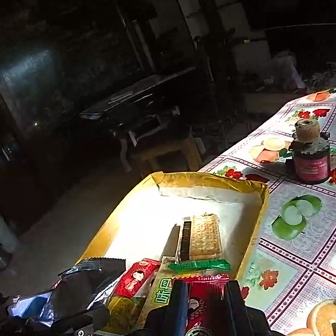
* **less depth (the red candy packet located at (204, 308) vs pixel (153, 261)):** The red candy packet located at (204, 308).
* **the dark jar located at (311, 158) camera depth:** 0.309 metres.
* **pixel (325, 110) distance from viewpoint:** 0.458 metres.
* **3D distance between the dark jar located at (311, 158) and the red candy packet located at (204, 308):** 0.286 metres.
